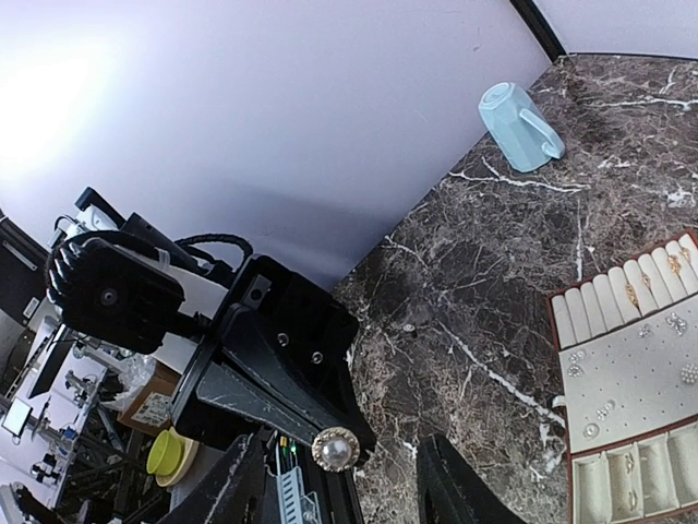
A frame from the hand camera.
Operator: Does point column 185, row 93 lie farther from the camera than point column 492, row 416?
[a] Yes [b] No
Robot: a
Operator: Give the depth of point column 154, row 135 relative to the camera.
[a] 106.1 centimeters [b] 202.5 centimeters [c] 55.5 centimeters
Robot: c
Operator: Would you say point column 426, row 489 lies more than 3.3 centimeters from where the camera is?
[a] Yes [b] No
Robot: a
Operator: I need the actual distance from point column 295, row 152 to point column 348, row 289, not the on-screen one.
[a] 54.8 centimeters [b] 25.4 centimeters [c] 11.8 centimeters [d] 5.5 centimeters
Robot: b
Operator: Q: distance between point column 333, row 102 and point column 185, row 93?
[a] 15.4 centimeters [b] 24.9 centimeters
Robot: b
